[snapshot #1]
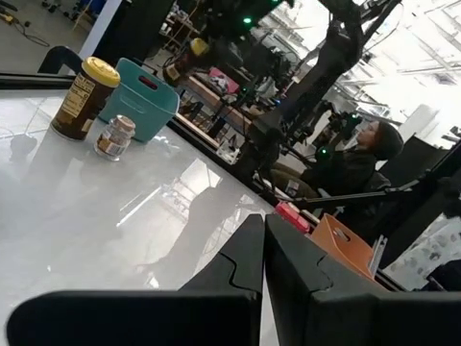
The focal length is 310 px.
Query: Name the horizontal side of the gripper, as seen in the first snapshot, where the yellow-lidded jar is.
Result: left
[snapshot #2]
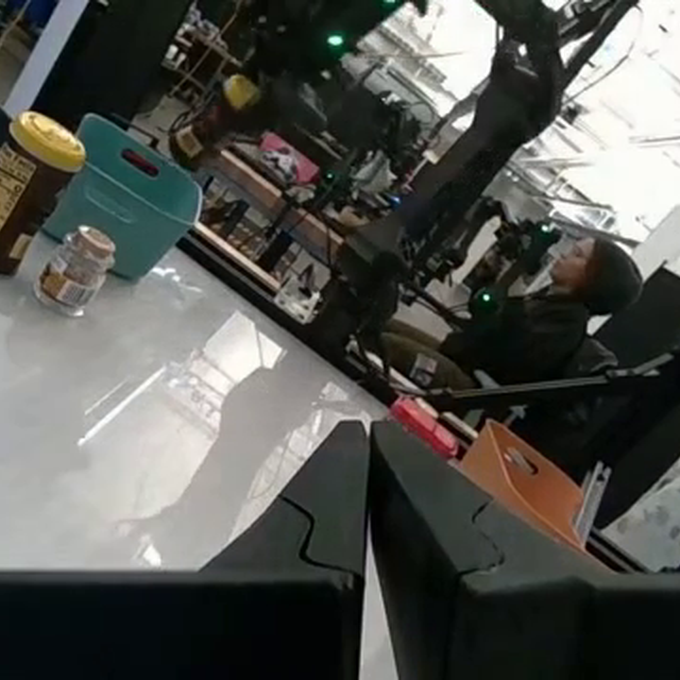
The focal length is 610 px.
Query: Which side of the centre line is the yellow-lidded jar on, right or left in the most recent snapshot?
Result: left
